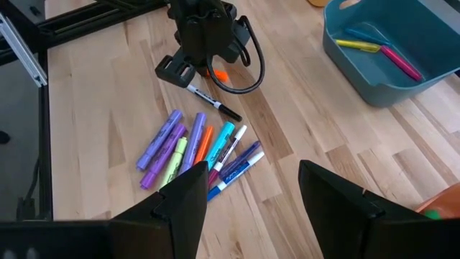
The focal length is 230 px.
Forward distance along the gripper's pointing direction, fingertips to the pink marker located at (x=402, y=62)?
0.33 metres
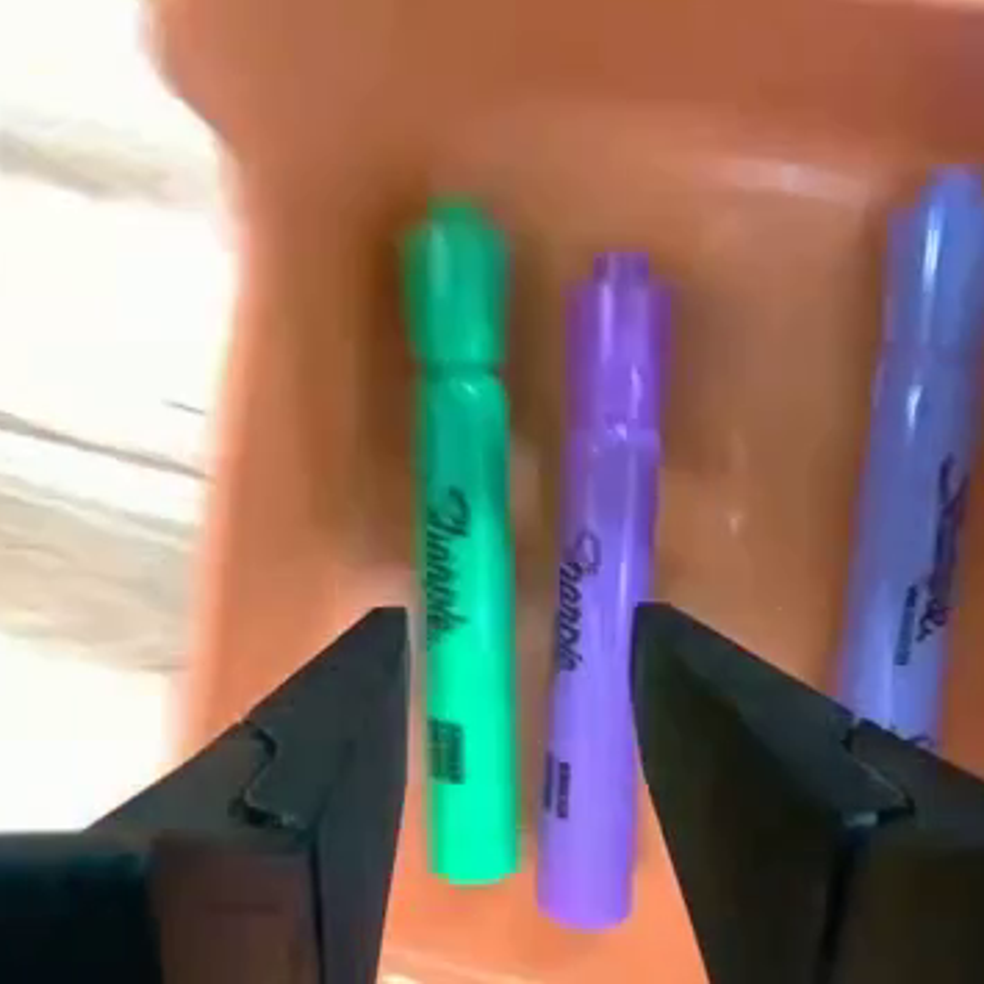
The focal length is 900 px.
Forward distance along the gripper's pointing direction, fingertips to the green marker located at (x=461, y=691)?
0.04 metres
